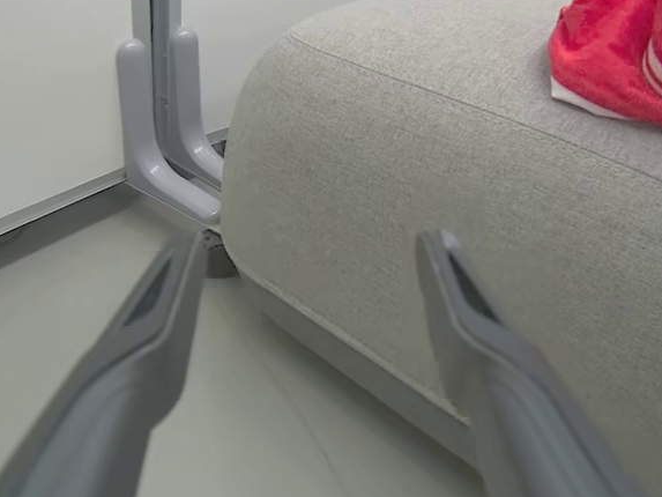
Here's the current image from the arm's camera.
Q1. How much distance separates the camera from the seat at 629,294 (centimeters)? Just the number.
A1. 31.2

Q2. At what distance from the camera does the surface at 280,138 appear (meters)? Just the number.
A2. 0.440

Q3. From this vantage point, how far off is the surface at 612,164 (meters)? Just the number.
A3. 0.315

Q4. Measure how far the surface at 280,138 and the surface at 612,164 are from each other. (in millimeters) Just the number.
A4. 238

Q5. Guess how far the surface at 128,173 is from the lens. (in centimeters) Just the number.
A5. 72.4

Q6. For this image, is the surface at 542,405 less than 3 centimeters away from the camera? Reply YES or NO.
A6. NO.

